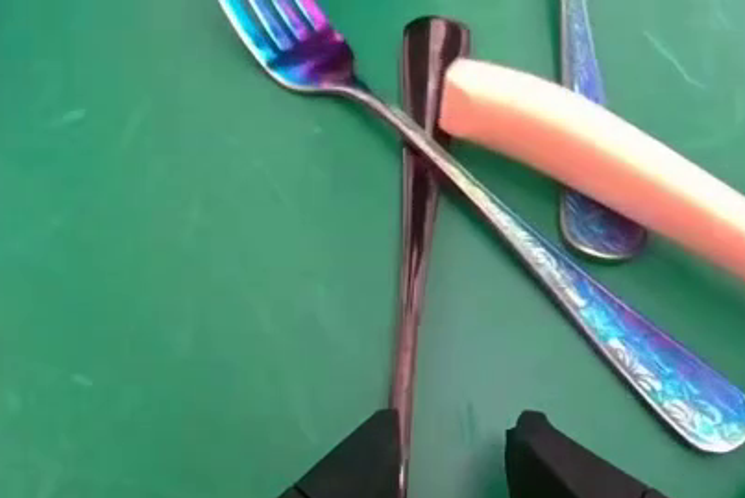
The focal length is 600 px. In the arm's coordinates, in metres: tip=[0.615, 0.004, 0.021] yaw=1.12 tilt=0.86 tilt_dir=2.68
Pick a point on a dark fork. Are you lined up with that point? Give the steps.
Dark fork: pixel (416, 223)
Where the gripper would land if lowered straight down: (447, 448)
Offset right in the image ~ -0.006 m
Offset up in the image ~ 0.048 m
Image right, in the arm's axes = (cos(yaw), sin(yaw)) = (cos(1.12), sin(1.12)) = (0.436, 0.900)
Image up, in the arm's axes = (-sin(yaw), cos(yaw)) = (-0.900, 0.436)
Move = offset right * image right + offset up * image up = -0.006 * (0.436, 0.900) + 0.048 * (-0.900, 0.436) = (-0.046, 0.016) m
New position = tip + move = (0.615, 0.004) + (-0.046, 0.016) = (0.569, 0.020) m
Length of the move = sqrt((-0.046)**2 + 0.016**2) = 0.049 m
Lined up (within 0.02 m)? 0.049 >= 0.02, so no
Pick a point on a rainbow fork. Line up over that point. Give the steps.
Rainbow fork: pixel (588, 311)
Where the gripper would land if lowered straight down: (447, 448)
Offset right in the image ~ 0.031 m
Offset up in the image ~ 0.028 m
Image right, in the arm's axes = (cos(yaw), sin(yaw)) = (cos(1.12), sin(1.12)) = (0.436, 0.900)
Image up, in the arm's axes = (-sin(yaw), cos(yaw)) = (-0.900, 0.436)
Move = offset right * image right + offset up * image up = 0.031 * (0.436, 0.900) + 0.028 * (-0.900, 0.436) = (-0.012, 0.040) m
New position = tip + move = (0.615, 0.004) + (-0.012, 0.040) = (0.603, 0.044) m
Length of the move = sqrt((-0.012)**2 + 0.040**2) = 0.042 m
Lined up before moving (within 0.02 m)? 0.042 >= 0.02, so no
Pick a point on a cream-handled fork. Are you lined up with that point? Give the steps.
Cream-handled fork: pixel (647, 186)
Where the gripper would land if lowered straight down: (447, 448)
Offset right in the image ~ 0.040 m
Offset up in the image ~ 0.047 m
Image right, in the arm's axes = (cos(yaw), sin(yaw)) = (cos(1.12), sin(1.12)) = (0.436, 0.900)
Image up, in the arm's axes = (-sin(yaw), cos(yaw)) = (-0.900, 0.436)
Move = offset right * image right + offset up * image up = 0.040 * (0.436, 0.900) + 0.047 * (-0.900, 0.436) = (-0.025, 0.056) m
New position = tip + move = (0.615, 0.004) + (-0.025, 0.056) = (0.590, 0.060) m
Length of the move = sqrt((-0.025)**2 + 0.056**2) = 0.061 m
Lined up (within 0.02 m)? 0.061 >= 0.02, so no
